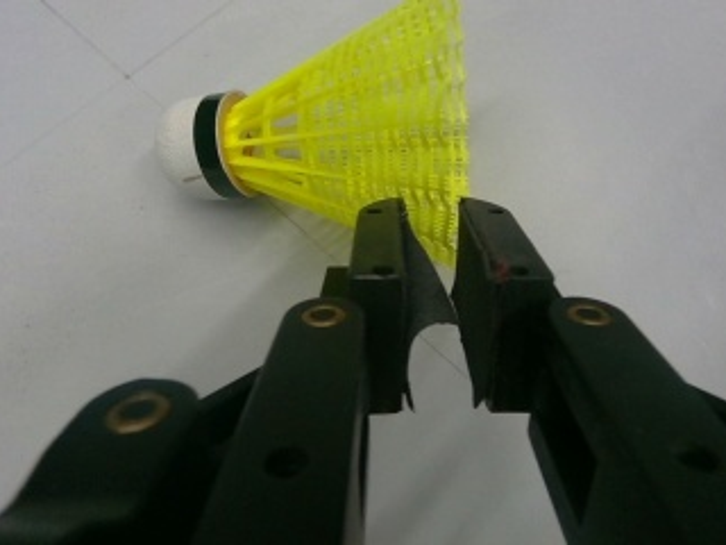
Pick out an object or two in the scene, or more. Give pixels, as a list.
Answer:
- yellow plastic shuttlecock [368, 126]

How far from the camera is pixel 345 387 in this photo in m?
0.063

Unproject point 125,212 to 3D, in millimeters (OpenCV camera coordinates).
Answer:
(-65, -17, 143)

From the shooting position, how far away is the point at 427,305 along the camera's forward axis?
0.092 meters

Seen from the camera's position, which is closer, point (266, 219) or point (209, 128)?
point (209, 128)

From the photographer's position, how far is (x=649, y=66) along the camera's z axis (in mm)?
164

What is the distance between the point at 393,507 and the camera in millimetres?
121

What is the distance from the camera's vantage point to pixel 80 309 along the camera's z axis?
13.4 cm

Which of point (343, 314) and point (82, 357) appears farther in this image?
point (82, 357)

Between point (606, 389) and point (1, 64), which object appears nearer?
point (606, 389)

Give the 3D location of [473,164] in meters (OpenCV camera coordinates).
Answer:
(0.034, -0.033, 0.150)

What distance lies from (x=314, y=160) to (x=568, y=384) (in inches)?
2.88

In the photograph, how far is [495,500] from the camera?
4.77 inches

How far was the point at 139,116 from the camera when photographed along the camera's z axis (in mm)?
152

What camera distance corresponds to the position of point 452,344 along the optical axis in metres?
0.133

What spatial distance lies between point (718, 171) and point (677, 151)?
0.015m

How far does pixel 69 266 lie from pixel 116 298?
0.016 metres

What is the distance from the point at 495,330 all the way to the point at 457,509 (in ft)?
0.216
